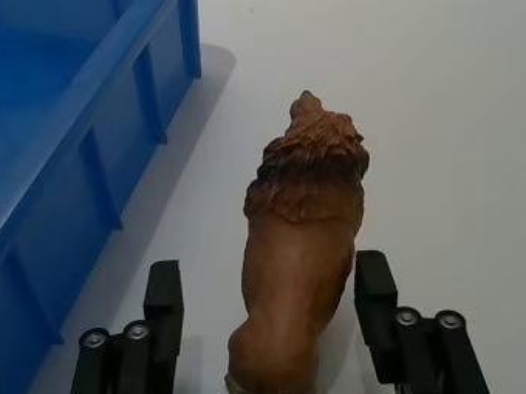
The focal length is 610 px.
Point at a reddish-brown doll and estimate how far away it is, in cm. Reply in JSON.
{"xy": [300, 200], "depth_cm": 16.4}
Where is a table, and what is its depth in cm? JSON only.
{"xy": [502, 14], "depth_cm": 33.7}
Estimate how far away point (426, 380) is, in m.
0.13
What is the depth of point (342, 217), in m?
0.17
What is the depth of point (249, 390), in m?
0.15
